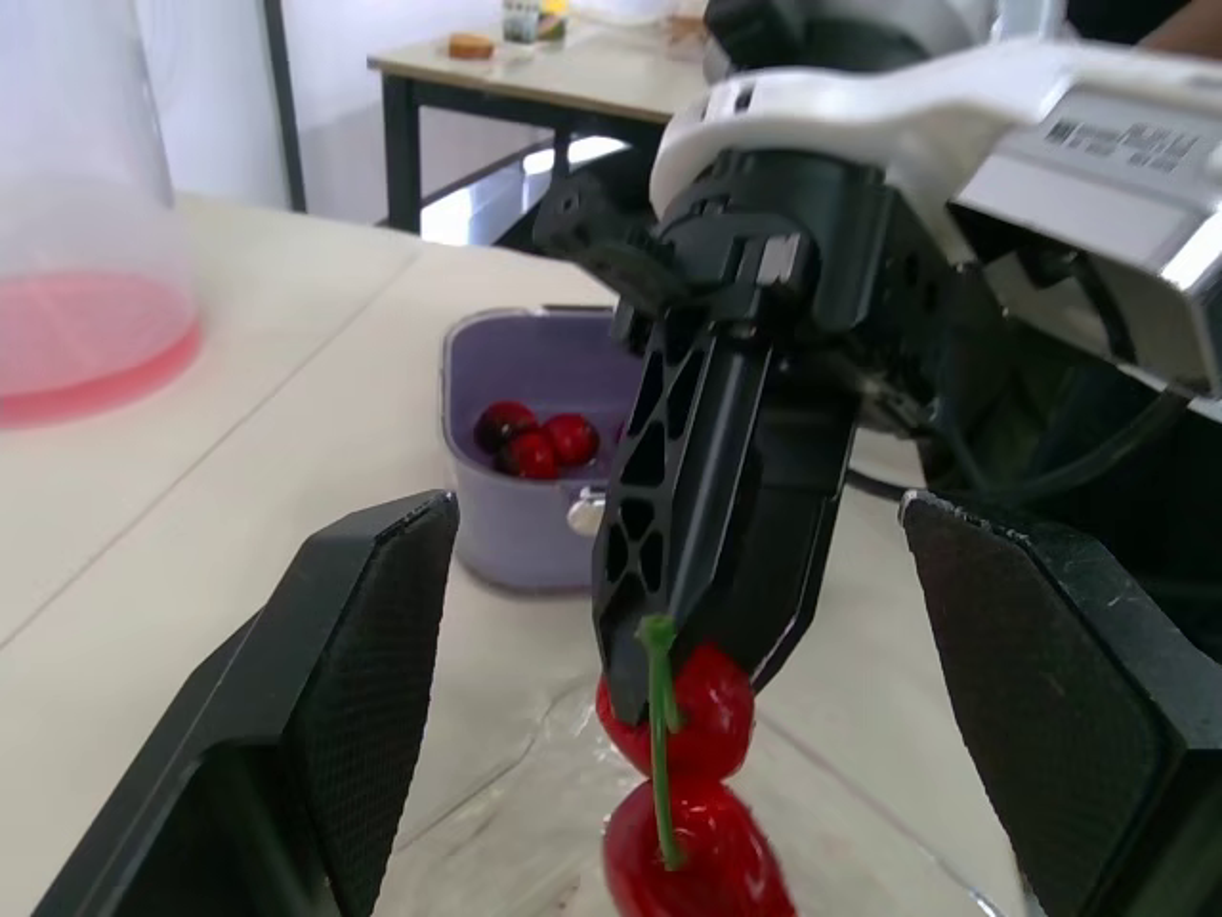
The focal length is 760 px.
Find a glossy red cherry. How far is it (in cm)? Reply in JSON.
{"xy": [506, 419], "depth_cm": 38.0}
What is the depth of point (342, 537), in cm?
7.7
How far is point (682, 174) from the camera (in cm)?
15.2
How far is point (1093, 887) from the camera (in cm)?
6.3
